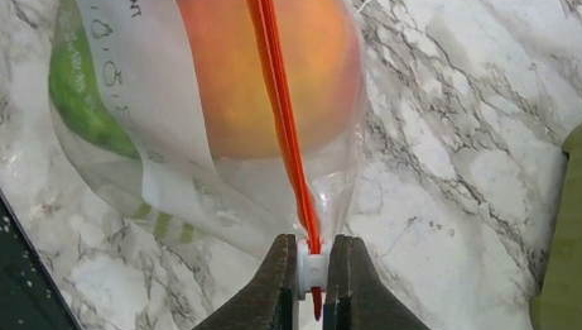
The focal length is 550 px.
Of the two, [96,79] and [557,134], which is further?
[557,134]

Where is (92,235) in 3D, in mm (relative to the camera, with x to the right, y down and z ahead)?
(-136, 49, 394)

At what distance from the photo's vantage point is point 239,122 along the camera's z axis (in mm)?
174

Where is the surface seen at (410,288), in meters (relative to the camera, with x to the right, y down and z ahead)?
(0.096, 0.098, 0.425)

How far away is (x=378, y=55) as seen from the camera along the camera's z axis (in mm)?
442

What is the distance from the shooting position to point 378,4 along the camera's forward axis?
0.447 m

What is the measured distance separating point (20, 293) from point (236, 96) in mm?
286

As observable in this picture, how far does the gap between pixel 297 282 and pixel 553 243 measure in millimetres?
370

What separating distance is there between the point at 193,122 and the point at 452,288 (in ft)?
1.056

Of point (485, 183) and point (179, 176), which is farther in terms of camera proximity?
point (485, 183)

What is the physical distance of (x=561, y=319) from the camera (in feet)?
1.262

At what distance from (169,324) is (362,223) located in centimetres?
16.0

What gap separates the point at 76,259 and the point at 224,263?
10.0cm

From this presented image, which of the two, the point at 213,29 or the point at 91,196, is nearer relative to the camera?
the point at 213,29

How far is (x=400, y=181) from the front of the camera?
17.07 inches

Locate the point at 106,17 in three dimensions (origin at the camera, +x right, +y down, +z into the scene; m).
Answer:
(-0.061, -0.050, 0.192)

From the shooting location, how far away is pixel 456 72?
452 millimetres

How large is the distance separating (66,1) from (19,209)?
0.732ft

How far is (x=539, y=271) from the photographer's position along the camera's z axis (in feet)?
1.459

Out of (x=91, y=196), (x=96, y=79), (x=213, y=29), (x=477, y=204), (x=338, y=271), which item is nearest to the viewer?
(x=338, y=271)

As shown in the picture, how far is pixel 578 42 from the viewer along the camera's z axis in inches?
18.70

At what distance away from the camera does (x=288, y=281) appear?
0.351 ft

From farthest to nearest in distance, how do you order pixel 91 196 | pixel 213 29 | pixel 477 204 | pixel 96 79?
1. pixel 477 204
2. pixel 91 196
3. pixel 96 79
4. pixel 213 29
